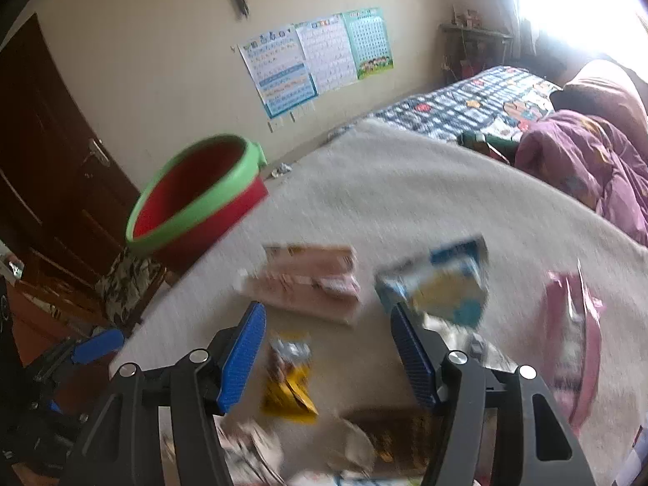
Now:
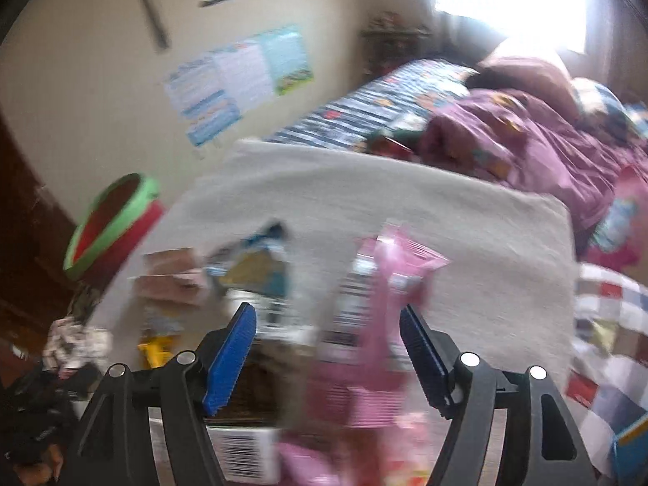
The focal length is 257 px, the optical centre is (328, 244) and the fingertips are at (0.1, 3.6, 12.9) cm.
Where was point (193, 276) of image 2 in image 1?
[351, 287]
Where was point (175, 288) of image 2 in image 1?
[319, 298]
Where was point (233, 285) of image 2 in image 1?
[420, 308]
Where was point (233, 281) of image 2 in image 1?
[418, 302]
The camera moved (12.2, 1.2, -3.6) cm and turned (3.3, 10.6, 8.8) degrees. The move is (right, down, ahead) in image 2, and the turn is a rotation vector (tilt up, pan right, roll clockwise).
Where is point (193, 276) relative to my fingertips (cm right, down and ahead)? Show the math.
Match in image 1: (351, 287)
Lens distortion: too large to triangulate
Depth: about 23.7 cm
Right of the camera: about -13.8 cm
Down from the camera: about 3.3 cm
Offset = (right, down, depth) - fingertips = (-13.8, 3.3, 23.7) - (0.1, 3.6, 12.9) = (-13.9, -0.3, 10.8) cm
Would closing now pinch that exact spot? no
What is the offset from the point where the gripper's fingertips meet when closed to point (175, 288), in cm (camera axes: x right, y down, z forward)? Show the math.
Match in image 1: (319, 298)
Lens distortion: too large to triangulate
Depth: about 23.1 cm
Right of the camera: about -15.9 cm
Down from the camera: about 4.6 cm
Offset = (right, down, depth) - fingertips = (-15.9, 4.6, 23.1) - (0.1, 3.6, 12.9) = (-16.0, 1.0, 10.2) cm
Would closing now pinch that exact spot? no
